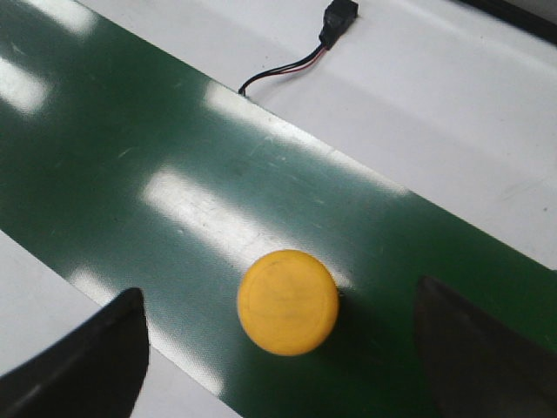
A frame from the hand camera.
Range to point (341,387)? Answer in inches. Around 8.4 in
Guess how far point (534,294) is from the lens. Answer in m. Around 0.213 m
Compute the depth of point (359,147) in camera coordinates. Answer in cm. Around 31.5 cm
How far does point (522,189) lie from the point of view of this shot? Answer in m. Around 0.294 m
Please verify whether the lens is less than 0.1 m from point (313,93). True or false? False
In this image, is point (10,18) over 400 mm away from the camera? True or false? False
